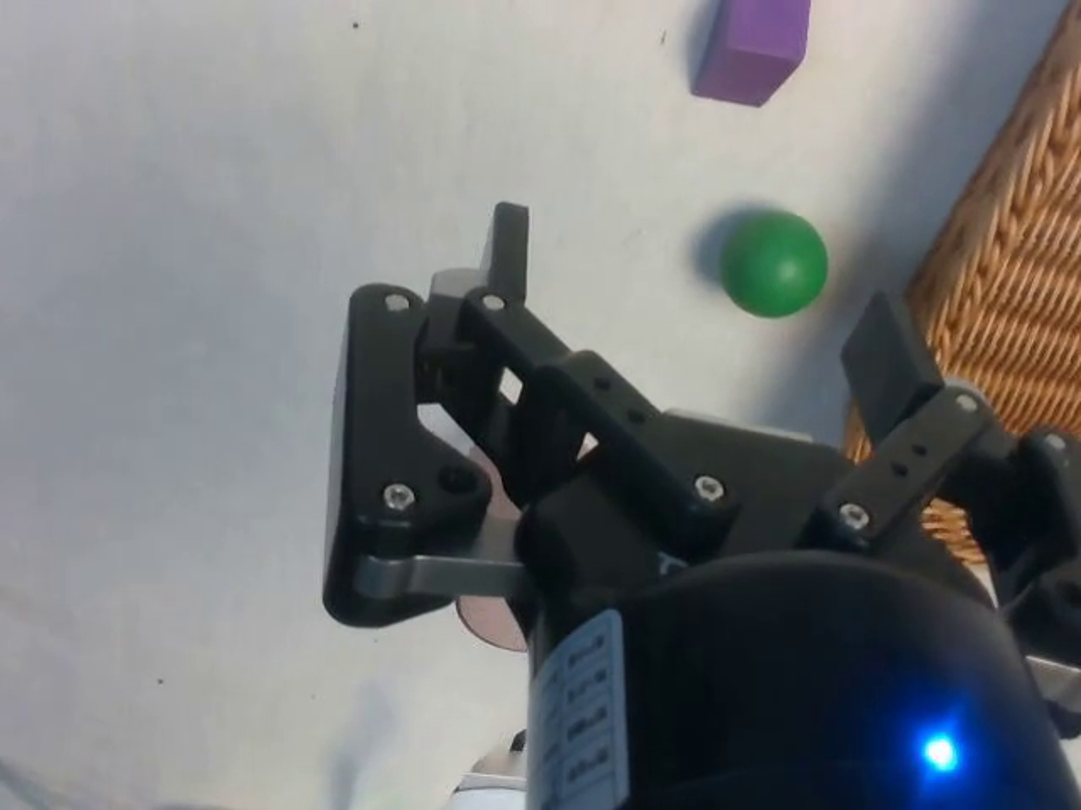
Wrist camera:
**Is the basket located at <1031, 328> sitting left or right of the purple block located at <755, 49> in the photo?**
right

**Compared with 6 cm, is the ball located at <774, 262> narrower? (yes/no)**
yes

**If you use the basket located at <1031, 328> as a reference, is the ball located at <774, 262> on the left or the right in the photo?**
left

**On screen, relative to the basket located at <1031, 328>, is the purple block located at <755, 49> up or down?**
up

**On screen, must the ball located at <774, 262> move down or up to reach the purple block located at <755, 49>?**
up

